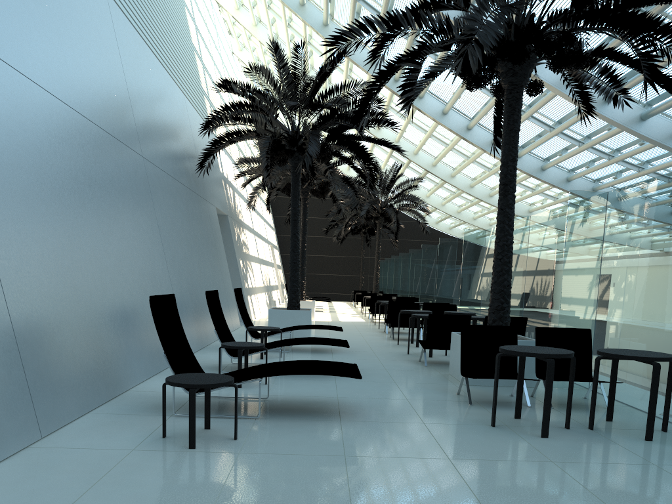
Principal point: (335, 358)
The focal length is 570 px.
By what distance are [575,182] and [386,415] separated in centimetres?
1679

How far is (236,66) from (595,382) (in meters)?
31.0

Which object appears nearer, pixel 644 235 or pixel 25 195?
pixel 25 195

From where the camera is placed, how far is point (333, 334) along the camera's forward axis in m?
14.6

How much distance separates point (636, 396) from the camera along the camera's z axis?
6.69m

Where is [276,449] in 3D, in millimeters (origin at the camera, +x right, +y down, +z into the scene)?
(-474, 730, 4570)

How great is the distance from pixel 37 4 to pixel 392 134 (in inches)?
805

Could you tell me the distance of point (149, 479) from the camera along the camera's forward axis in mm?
3810

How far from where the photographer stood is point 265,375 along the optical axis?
5.55 meters

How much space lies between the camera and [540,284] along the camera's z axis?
9764mm

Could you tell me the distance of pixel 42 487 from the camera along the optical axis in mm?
3592

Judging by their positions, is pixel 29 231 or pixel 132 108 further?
pixel 132 108

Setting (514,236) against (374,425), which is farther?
(514,236)

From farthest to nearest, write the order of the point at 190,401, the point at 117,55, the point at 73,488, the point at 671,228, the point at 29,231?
1. the point at 117,55
2. the point at 671,228
3. the point at 29,231
4. the point at 190,401
5. the point at 73,488

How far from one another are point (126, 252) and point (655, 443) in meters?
6.47

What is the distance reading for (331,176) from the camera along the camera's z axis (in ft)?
57.8

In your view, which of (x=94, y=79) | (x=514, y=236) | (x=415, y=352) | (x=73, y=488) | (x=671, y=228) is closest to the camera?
(x=73, y=488)

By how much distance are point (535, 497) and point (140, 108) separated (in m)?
8.99

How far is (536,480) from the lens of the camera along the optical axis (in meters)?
4.08

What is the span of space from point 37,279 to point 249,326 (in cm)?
594

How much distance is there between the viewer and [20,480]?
12.1 ft

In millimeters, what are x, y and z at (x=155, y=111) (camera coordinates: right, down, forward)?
(-3331, -4543, 10542)

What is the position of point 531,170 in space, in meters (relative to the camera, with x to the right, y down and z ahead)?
(6.58, -6.32, 19.29)
